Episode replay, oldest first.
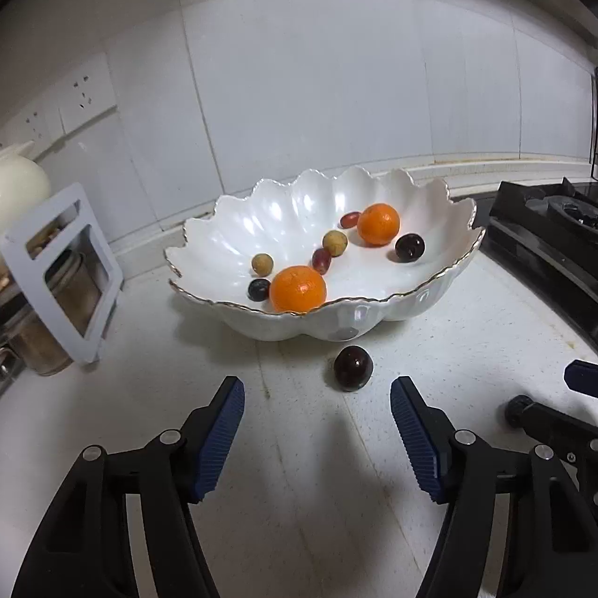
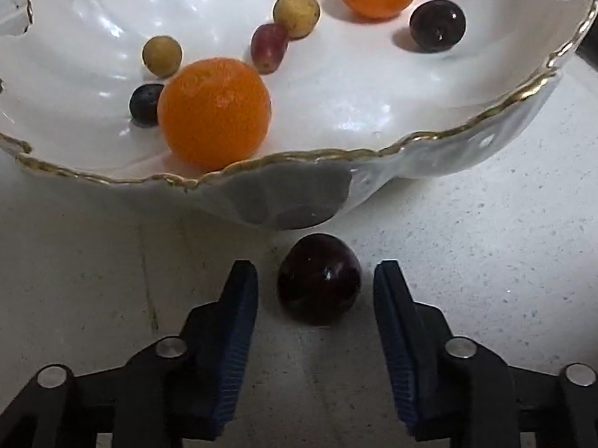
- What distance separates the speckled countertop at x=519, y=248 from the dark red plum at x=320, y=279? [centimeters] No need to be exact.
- 8 cm
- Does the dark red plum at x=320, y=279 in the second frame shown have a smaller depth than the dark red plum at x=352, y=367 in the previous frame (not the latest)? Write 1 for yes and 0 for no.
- 1
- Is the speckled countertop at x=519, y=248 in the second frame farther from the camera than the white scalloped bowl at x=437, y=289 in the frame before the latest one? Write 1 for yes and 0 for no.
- 0
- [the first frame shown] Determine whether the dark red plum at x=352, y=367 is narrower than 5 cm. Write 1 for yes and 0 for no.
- 1
